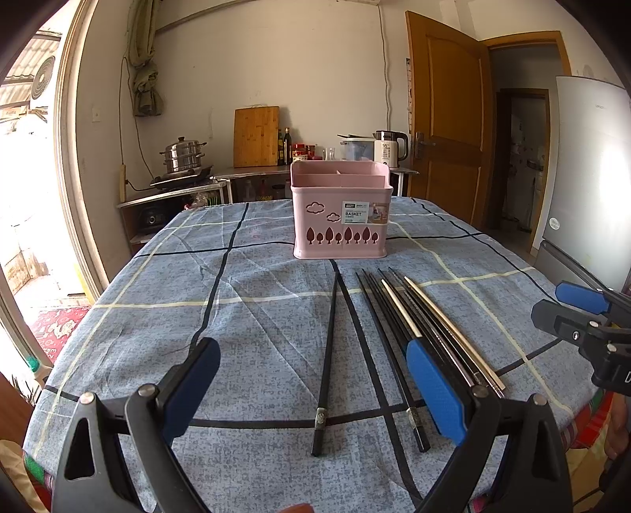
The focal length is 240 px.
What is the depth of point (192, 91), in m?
1.214
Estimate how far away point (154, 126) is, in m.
1.270
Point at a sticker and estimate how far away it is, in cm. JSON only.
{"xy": [355, 212], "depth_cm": 33.6}
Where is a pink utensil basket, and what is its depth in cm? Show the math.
Pixel: (340, 198)
Edge pixels: (294, 210), (389, 210)
Apparent size = 389 − 294 = 95 px
True size ≈ 13.8 cm
Depth = focal length × true size / apparent size = 240 × 13.8 / 95 = 34.9 cm
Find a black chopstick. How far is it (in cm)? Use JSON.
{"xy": [413, 414], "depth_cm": 14.8}
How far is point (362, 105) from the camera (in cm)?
144.3
